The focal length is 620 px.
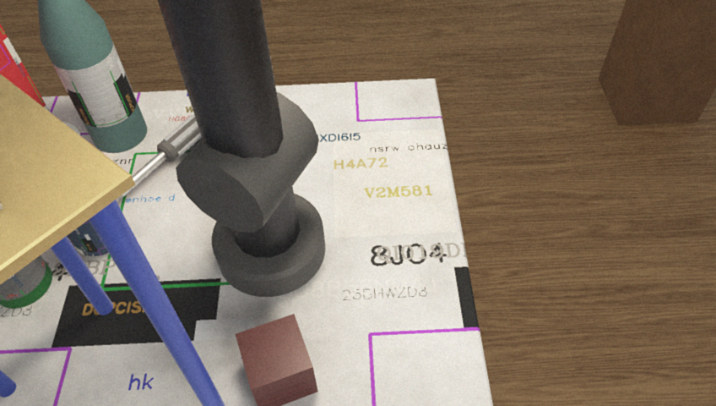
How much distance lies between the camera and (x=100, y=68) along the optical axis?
0.597 meters

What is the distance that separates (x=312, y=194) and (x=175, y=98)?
0.226m

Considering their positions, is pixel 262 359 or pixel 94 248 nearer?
pixel 262 359

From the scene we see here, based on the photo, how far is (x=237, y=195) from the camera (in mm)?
450

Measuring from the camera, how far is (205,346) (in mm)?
531

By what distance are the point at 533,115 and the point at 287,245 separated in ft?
5.275

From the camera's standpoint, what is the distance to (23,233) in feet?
0.782

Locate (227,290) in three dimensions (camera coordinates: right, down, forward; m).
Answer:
(-0.119, 0.080, 0.565)

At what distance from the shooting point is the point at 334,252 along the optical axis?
0.588 meters

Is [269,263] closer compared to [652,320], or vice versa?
[269,263]

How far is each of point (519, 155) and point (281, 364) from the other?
1544 mm

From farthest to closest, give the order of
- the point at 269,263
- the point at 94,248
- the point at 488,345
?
the point at 488,345, the point at 94,248, the point at 269,263

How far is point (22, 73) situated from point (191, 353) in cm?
38.8

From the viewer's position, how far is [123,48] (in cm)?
226.5

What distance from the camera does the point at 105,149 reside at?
673mm

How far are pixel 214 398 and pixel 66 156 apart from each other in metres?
0.247

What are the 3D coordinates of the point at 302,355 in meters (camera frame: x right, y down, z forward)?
(-0.042, 0.116, 0.471)

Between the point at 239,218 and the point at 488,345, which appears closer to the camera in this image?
the point at 239,218

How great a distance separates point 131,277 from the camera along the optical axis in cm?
31.2

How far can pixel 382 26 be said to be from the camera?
230.5cm

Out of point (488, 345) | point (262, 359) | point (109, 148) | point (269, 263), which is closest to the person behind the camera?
point (262, 359)

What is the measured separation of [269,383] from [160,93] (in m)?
0.419

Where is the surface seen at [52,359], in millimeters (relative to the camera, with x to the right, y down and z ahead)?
(-261, 133, 527)
